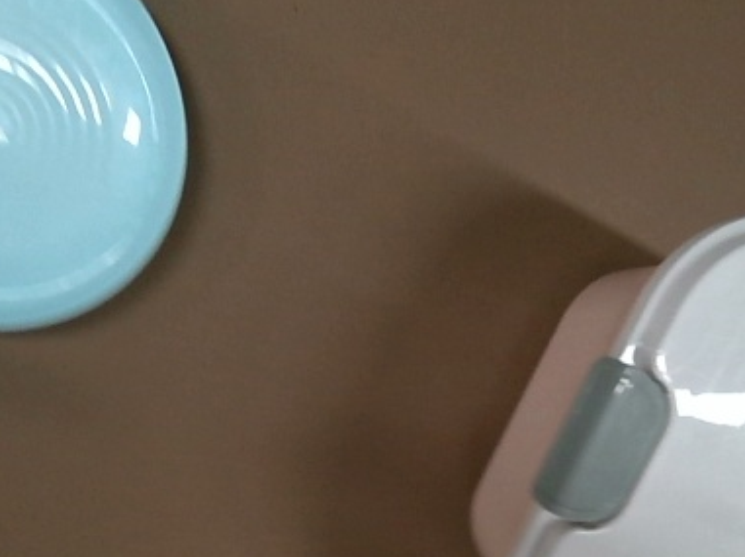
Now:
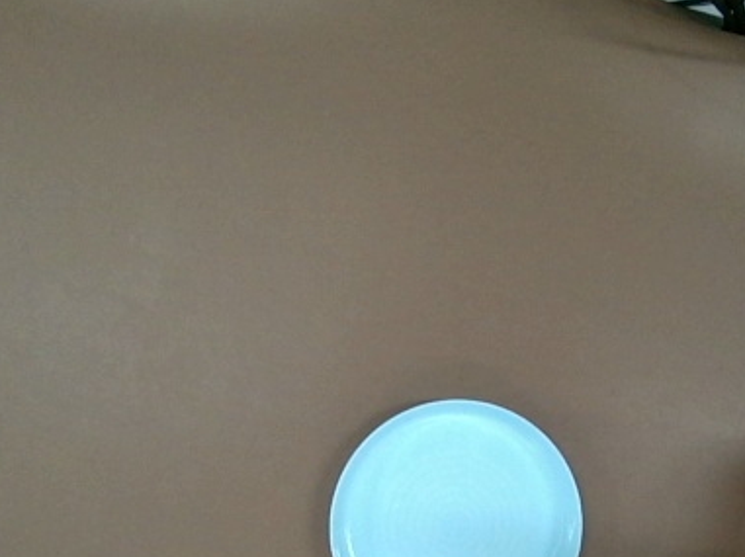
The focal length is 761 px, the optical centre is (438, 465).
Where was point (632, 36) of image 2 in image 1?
out of view
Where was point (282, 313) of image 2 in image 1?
out of view
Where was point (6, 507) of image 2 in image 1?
out of view
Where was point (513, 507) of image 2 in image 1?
[89, 127]
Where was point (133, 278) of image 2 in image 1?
out of view
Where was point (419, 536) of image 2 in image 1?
out of view
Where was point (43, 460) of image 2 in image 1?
out of view
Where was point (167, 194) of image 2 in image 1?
out of view
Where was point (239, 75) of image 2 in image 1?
out of view
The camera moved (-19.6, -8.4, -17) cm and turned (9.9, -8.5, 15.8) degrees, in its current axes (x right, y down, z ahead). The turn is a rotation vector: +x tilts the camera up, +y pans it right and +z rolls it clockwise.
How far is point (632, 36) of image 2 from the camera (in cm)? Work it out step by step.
Same point in image 1: out of view, so can't triangulate
Depth by eye ≈ 57.1 cm
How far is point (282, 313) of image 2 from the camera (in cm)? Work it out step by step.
Same point in image 1: out of view, so can't triangulate
Depth by eye ≈ 54.9 cm
